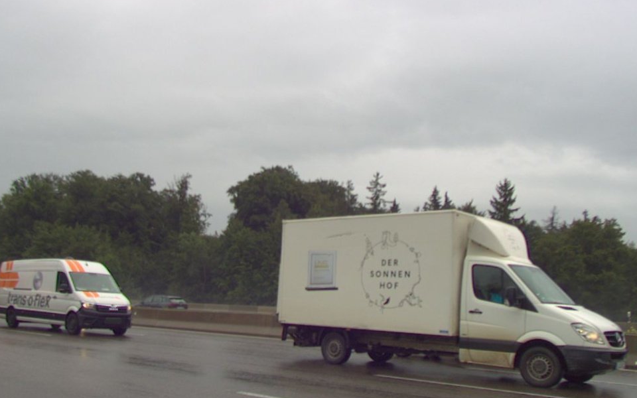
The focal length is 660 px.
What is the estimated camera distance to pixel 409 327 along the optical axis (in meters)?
12.9

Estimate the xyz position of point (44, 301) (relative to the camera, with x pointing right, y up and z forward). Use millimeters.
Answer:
(-9461, -3411, 21833)

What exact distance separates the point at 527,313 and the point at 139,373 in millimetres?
6755

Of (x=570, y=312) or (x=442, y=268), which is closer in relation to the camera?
(x=570, y=312)

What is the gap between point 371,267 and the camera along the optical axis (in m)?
13.6

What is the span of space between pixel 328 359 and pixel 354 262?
213 cm

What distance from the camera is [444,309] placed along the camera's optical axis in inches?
500

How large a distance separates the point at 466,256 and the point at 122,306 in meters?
13.1

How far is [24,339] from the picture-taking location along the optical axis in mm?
18409

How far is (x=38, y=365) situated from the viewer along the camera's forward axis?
37.8ft

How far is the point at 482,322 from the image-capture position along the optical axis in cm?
1219

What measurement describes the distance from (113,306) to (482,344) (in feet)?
43.9

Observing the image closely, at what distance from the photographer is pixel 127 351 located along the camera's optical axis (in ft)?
50.0

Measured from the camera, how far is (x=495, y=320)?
12.1 m

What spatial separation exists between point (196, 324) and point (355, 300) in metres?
14.9

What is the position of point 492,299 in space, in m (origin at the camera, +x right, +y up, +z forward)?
(3.10, -1.78, 12.28)

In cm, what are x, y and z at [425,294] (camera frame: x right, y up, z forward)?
(202, -177, 1280)

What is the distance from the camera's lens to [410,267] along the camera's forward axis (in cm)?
1310

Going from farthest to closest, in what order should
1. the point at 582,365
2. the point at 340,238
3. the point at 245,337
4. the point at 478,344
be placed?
the point at 245,337
the point at 340,238
the point at 478,344
the point at 582,365

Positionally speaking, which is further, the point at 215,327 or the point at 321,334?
the point at 215,327

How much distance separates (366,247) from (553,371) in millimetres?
4145

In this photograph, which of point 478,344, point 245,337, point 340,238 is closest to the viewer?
point 478,344

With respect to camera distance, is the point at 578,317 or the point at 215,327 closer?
the point at 578,317
